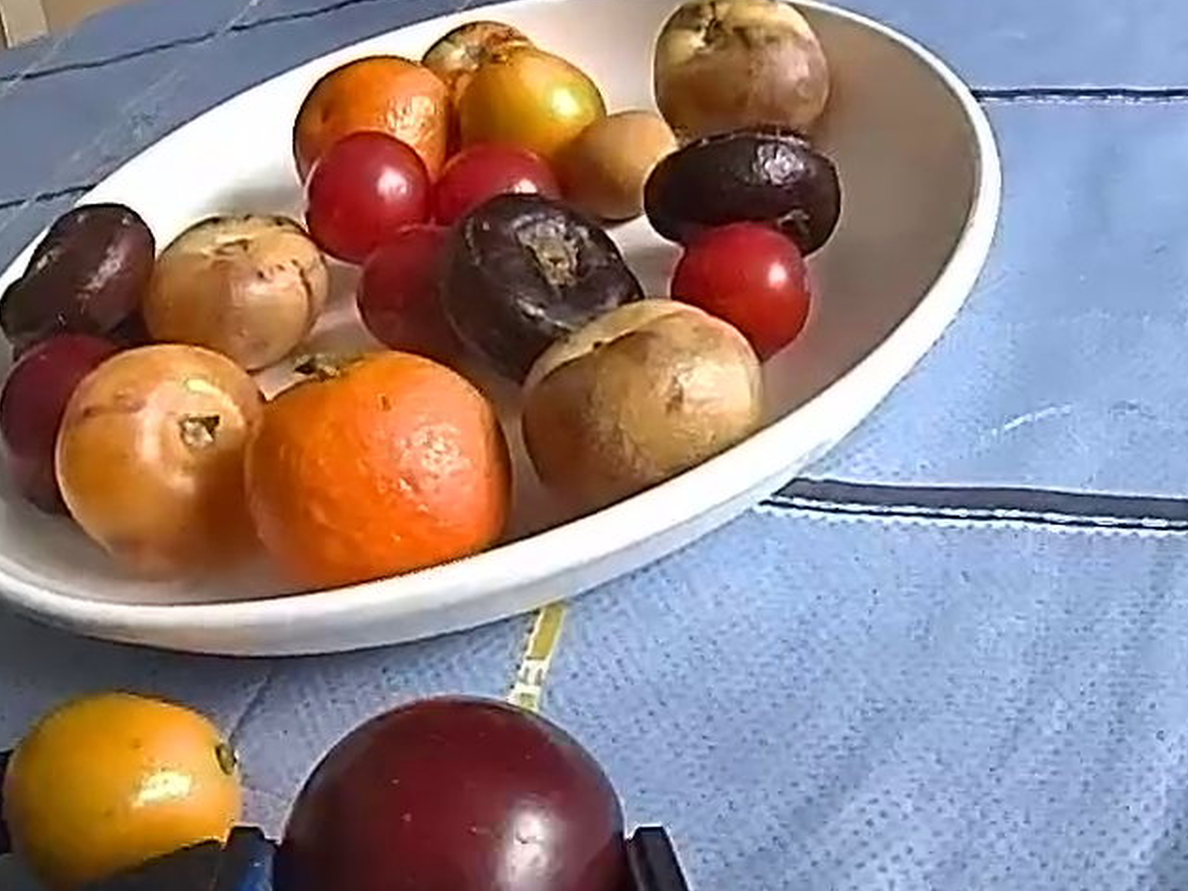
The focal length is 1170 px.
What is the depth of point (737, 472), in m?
0.165
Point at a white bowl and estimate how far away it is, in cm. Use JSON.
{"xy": [913, 146], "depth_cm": 23.8}
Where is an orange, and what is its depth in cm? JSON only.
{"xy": [376, 469], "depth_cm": 18.3}
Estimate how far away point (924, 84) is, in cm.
23.9
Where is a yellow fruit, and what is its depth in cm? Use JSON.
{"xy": [116, 784], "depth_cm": 17.1}
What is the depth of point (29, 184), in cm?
48.1
